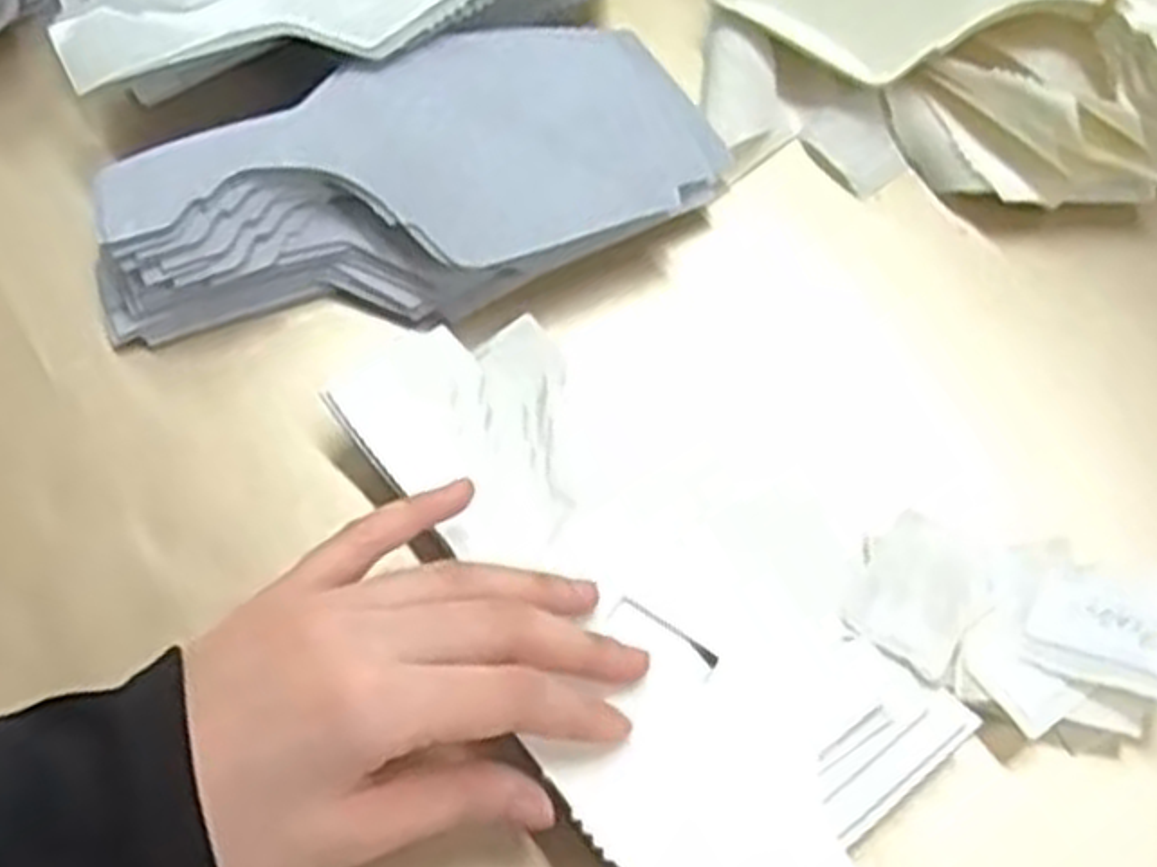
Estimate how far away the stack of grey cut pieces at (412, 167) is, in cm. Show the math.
Edges: (98, 299), (710, 124)
True span ~ 22.1 cm
Apparent span = sqrt((710 - 98)**2 + (299 - 124)**2) = 637 px
Focal length ~ 1300 px
Depth = focal length * true span / apparent span = 1300 * 22.1 / 637 = 45.1 cm
